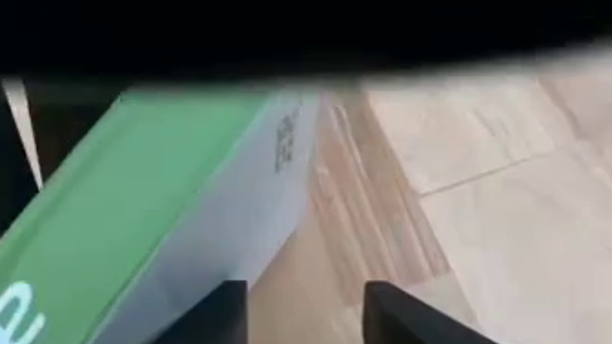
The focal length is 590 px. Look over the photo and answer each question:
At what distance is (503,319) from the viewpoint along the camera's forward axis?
0.464 ft

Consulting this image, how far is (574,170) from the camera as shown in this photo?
159 mm

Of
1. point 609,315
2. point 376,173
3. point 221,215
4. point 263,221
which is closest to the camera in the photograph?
point 221,215

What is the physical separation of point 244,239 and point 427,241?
0.06 meters

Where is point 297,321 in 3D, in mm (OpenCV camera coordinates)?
(-2, 37, 144)

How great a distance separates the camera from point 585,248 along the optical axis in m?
0.15

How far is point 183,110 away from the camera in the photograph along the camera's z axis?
8.5 centimetres

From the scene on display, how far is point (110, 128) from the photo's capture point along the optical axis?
82 millimetres

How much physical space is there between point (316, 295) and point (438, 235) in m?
0.04

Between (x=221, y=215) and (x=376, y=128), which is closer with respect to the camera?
(x=221, y=215)

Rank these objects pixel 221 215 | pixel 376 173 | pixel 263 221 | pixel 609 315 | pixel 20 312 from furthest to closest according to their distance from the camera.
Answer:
pixel 376 173
pixel 609 315
pixel 263 221
pixel 221 215
pixel 20 312

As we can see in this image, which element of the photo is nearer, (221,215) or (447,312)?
(221,215)

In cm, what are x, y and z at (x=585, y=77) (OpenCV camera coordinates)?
(7.7, -2.6, 17.3)

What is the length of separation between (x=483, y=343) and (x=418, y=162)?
0.09m

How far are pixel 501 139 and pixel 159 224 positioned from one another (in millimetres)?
115

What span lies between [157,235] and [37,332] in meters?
0.02

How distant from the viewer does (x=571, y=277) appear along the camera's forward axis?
0.477 ft

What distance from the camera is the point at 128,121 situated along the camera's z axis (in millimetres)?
83

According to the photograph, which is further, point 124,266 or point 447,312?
point 447,312

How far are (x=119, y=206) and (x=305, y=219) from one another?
0.278 feet

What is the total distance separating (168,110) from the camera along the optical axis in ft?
0.28

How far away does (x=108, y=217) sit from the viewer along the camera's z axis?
0.246ft

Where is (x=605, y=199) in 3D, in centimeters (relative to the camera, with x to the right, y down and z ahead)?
(7.4, 0.7, 15.5)
